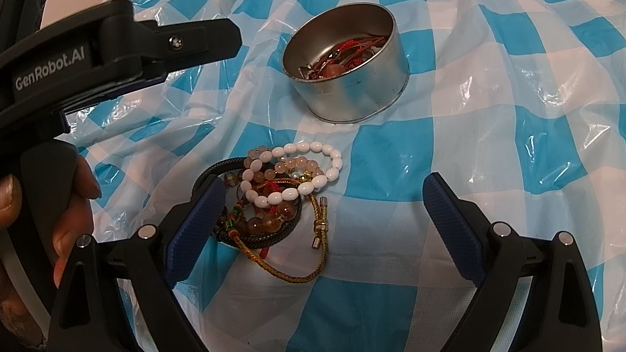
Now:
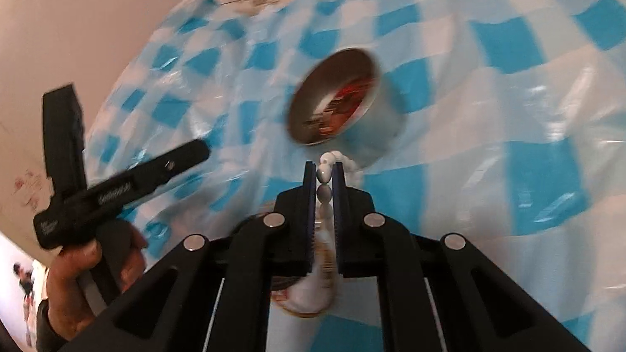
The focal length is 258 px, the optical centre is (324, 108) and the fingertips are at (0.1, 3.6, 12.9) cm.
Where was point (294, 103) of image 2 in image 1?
[291, 45]
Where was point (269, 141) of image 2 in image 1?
[255, 85]
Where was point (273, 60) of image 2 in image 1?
[266, 10]
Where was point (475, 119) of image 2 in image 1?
[487, 83]
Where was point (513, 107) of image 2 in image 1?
[519, 81]
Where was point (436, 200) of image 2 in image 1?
[443, 152]
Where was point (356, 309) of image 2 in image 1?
[357, 270]
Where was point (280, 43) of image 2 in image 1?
out of view
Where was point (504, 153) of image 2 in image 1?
[514, 116]
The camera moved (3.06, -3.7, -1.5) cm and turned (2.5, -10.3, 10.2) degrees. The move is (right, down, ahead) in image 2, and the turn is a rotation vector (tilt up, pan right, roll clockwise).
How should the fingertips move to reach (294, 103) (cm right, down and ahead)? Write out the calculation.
Match in image 1: (291, 45)
Lens distortion: small
Corrected for the turn = (291, 45) rotated by (-2.5, 10.3, -10.2) degrees = (328, 60)
Shift in y = 60 - 103 = -43 px
Pixels from centre = 60 - 108 = -48 px
Depth = (focal length * move down - pixels from centre * move ahead) / shift = (258 * (-3.7) - (-48) * (-1.5)) / (-43) = (-954.6 - 72) / (-43) = -1026.6 / (-43) = 23.9 cm
Right of the camera = (x - centre x) * depth / focal length = (294 - 324) * 23.9 / 258 = -2.8 cm
Down from the camera = (y - centre y) * depth / focal length = (103 - 108) * 23.9 / 258 = -0.5 cm
From the fingertips = (right, down, depth) - fingertips = (-2.8, -0.5, 23.9) - (0.1, 3.6, 12.9) = (-2.9, -4.1, 11.0) cm
Between the fingers? no
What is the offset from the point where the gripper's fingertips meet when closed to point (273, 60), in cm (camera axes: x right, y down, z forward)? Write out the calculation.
Match in image 1: (266, 10)
Lens distortion: too large to triangulate
Depth: about 34.0 cm
Right of the camera: about -6.9 cm
Down from the camera: about -6.5 cm
From the fingertips = (right, down, depth) - fingertips = (-6.9, -6.5, 34.0) - (0.1, 3.6, 12.9) = (-7.0, -10.1, 21.1) cm
Between the fingers? no
